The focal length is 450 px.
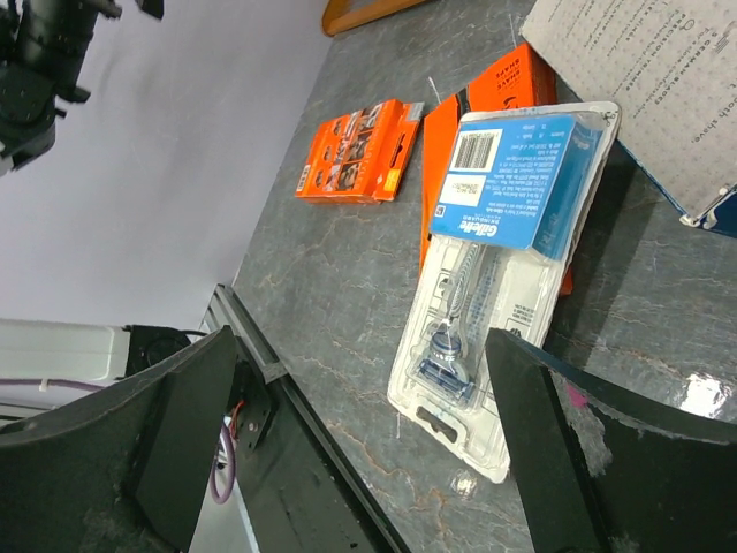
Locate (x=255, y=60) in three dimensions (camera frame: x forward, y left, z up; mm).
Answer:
(731, 182, 354)

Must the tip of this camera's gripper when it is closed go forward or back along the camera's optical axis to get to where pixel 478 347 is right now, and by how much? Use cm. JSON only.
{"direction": "forward", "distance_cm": 10.5}

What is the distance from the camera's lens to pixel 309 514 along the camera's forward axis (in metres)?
0.372

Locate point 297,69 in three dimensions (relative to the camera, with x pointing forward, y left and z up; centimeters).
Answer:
(75.6, 11.6, 35.0)

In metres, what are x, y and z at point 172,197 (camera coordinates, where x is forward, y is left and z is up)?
(0.746, 0.323, 0.133)

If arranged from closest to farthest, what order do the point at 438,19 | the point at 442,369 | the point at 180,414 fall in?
the point at 180,414
the point at 442,369
the point at 438,19

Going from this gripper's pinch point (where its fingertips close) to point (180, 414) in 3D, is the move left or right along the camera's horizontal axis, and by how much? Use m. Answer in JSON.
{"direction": "left", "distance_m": 0.042}

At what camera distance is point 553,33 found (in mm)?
261

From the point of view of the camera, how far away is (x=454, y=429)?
25.5 cm

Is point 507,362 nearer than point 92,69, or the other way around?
point 507,362

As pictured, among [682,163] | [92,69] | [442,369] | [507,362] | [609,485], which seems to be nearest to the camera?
[609,485]

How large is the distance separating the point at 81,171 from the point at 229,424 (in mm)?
458

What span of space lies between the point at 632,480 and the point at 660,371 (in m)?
0.153

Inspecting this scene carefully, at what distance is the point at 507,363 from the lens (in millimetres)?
130

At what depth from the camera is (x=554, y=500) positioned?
9.8cm

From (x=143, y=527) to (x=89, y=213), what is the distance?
74.5 cm

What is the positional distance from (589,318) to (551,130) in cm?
9.7

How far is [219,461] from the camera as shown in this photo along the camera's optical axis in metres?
0.541

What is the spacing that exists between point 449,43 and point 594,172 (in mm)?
275

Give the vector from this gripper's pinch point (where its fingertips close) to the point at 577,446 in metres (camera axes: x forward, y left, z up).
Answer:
(-0.062, -0.043, -0.012)

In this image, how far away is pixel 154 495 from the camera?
0.093 m

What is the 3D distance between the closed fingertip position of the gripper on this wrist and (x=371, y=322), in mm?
239

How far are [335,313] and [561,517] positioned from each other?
1.157ft

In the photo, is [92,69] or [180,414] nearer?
[180,414]

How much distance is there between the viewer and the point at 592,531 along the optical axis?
0.271 ft

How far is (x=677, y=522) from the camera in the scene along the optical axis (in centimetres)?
6.2
